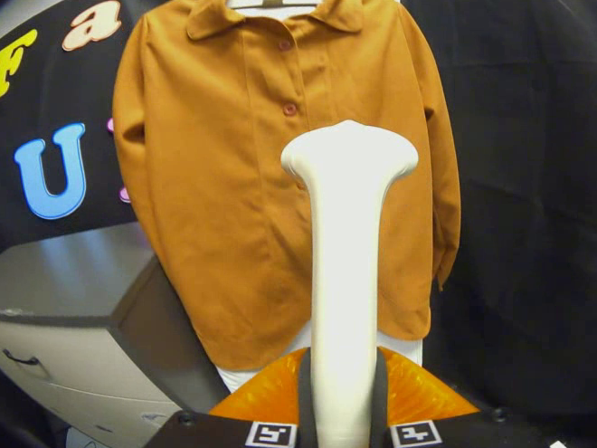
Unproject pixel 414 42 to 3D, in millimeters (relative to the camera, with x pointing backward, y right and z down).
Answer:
(-343, 162, -320)

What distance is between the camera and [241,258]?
0.365 meters

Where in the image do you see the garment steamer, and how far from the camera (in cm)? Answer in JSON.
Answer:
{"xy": [345, 249], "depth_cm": 12.9}

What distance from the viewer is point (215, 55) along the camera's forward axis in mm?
304

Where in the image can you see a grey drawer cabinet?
(59,310)

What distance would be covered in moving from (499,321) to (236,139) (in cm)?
82.1

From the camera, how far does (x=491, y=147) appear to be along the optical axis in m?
0.605

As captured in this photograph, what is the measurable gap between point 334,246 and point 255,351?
1.082 ft

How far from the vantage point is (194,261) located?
0.351m

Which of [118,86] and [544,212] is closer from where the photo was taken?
[118,86]

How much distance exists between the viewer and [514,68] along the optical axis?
0.463 metres

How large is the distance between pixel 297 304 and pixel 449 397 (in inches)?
12.42

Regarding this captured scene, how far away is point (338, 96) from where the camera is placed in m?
0.341

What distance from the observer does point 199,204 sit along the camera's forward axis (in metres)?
0.343

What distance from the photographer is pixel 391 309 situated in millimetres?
375

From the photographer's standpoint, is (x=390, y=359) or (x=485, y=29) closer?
(x=390, y=359)

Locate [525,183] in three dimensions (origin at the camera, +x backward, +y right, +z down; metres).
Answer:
(-0.525, 0.509, -0.109)

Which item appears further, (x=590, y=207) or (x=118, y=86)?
(x=590, y=207)

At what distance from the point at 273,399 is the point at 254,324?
0.996 ft

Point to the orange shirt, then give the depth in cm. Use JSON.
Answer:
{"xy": [232, 185], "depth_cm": 35.1}
